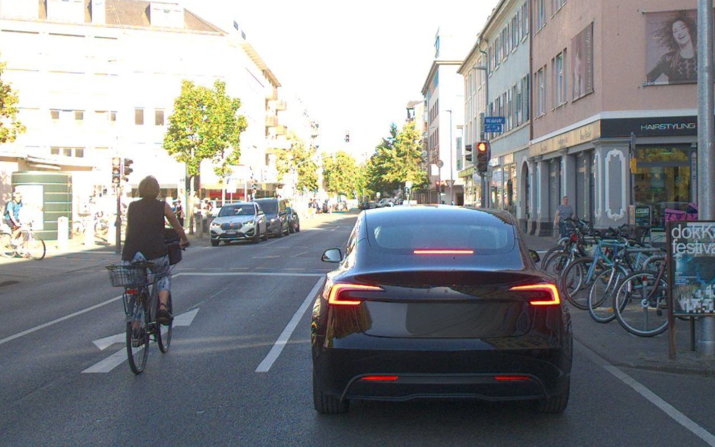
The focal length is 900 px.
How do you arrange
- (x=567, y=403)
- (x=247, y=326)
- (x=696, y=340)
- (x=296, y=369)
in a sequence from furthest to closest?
(x=247, y=326), (x=696, y=340), (x=296, y=369), (x=567, y=403)

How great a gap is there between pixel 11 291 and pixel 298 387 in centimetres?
1171

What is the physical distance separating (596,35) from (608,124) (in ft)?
9.66

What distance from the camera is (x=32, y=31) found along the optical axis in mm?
78824

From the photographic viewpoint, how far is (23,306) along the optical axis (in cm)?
1465

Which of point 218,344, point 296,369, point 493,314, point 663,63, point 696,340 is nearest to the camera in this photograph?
point 493,314

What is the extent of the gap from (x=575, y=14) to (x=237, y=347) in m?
24.1

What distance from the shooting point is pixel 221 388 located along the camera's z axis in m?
7.54

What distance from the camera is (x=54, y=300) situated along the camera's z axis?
15112mm

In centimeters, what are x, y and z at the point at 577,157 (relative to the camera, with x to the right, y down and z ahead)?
(792, -229, 3193)

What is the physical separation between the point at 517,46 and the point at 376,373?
39.4 m

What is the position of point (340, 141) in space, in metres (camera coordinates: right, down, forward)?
(-1.21, -5.63, 64.77)

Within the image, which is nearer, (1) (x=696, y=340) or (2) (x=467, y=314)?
(2) (x=467, y=314)

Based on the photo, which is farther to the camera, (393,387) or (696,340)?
(696,340)

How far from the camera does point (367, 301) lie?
580 centimetres

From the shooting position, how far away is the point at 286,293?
14977 mm

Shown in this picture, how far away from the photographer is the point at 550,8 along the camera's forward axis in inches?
1382

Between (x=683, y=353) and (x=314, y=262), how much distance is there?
554 inches

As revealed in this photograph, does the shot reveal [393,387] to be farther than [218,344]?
No

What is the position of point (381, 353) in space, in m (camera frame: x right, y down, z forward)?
(0.16, 0.79, 5.74)

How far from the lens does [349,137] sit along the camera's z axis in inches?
2549

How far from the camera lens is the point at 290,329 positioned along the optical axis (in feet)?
35.4

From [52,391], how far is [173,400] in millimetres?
1046
